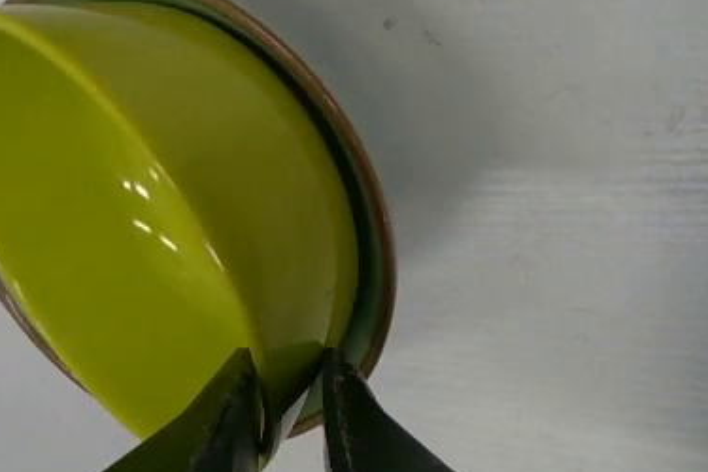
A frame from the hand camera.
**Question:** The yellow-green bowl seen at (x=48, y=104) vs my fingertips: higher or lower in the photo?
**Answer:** Higher

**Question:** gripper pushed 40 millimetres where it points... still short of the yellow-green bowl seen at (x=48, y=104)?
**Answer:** Yes

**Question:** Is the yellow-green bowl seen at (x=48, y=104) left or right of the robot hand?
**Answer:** Left

